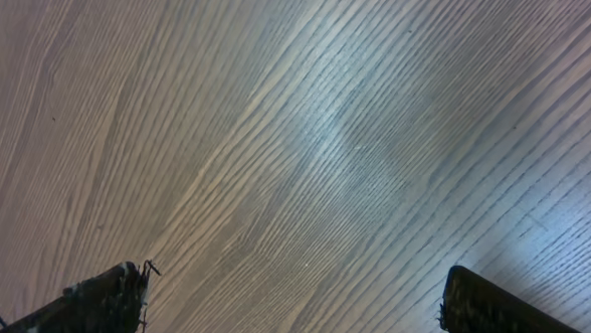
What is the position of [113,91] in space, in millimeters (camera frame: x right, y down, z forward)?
(-193, -80, 344)

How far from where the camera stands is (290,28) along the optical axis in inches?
10.85

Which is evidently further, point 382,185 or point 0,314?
point 0,314

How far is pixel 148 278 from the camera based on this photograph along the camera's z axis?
1.269 feet

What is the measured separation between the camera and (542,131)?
239mm

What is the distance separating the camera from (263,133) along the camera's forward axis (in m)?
0.303

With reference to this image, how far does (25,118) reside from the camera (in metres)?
0.389

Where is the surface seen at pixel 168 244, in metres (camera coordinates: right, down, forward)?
(-0.142, 0.088, 0.367)

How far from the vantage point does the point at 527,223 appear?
255 mm

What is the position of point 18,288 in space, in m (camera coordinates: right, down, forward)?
(-0.391, 0.172, 0.464)

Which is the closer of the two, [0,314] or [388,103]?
[388,103]

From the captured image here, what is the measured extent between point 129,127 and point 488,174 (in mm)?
347

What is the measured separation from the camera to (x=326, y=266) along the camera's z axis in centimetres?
31.5

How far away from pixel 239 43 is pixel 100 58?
16.2 cm

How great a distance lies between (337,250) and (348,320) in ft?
0.246

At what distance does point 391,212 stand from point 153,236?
26.2cm

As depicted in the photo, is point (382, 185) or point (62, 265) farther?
point (62, 265)

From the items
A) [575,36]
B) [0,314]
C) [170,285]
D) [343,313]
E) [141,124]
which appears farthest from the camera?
[0,314]

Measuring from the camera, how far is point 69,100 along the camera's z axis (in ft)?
1.191

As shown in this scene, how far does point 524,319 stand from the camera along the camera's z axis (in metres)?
0.063

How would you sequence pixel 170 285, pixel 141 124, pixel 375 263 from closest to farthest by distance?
pixel 375 263 → pixel 141 124 → pixel 170 285

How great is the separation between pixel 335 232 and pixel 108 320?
244mm

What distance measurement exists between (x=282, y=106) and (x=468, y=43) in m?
0.155
